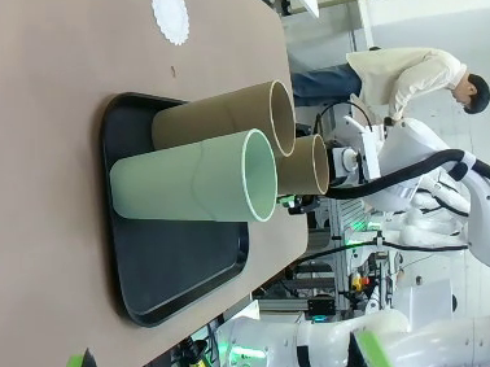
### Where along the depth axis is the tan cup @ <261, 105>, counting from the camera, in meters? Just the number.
0.486

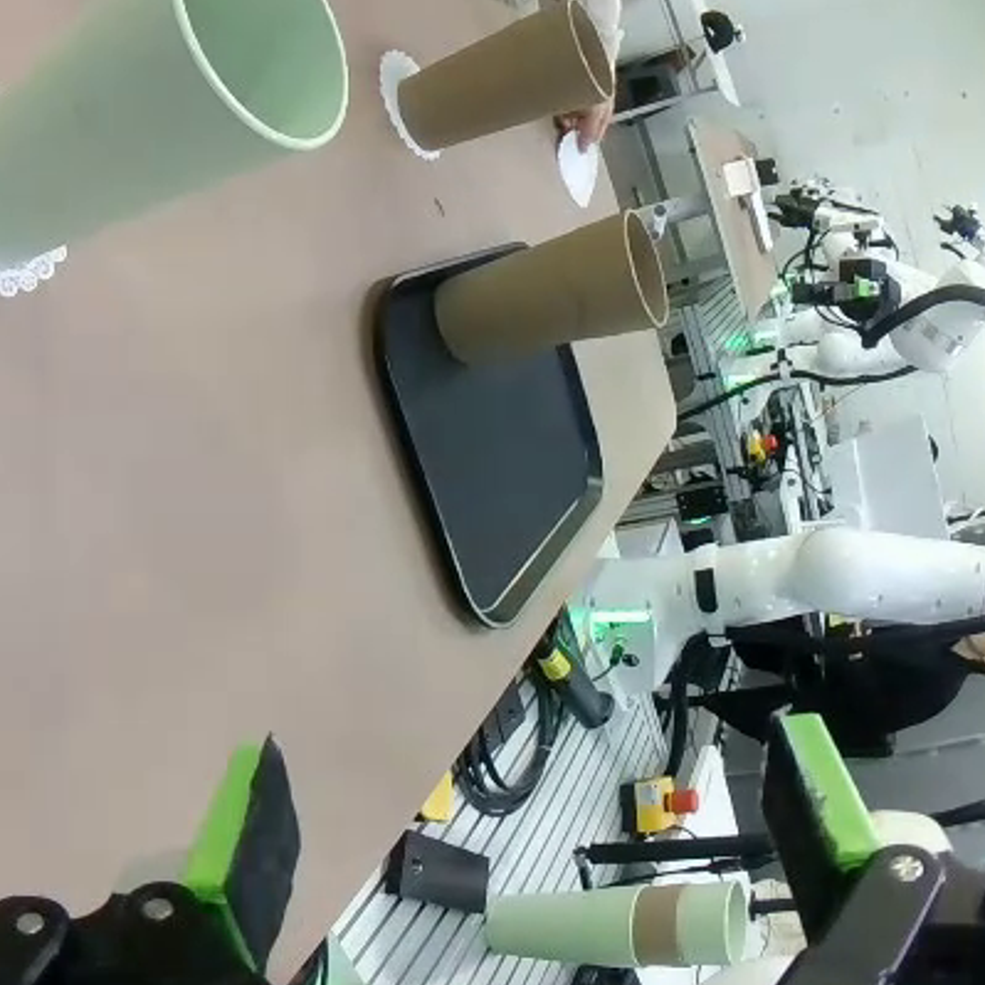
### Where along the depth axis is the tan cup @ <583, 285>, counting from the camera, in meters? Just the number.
0.597

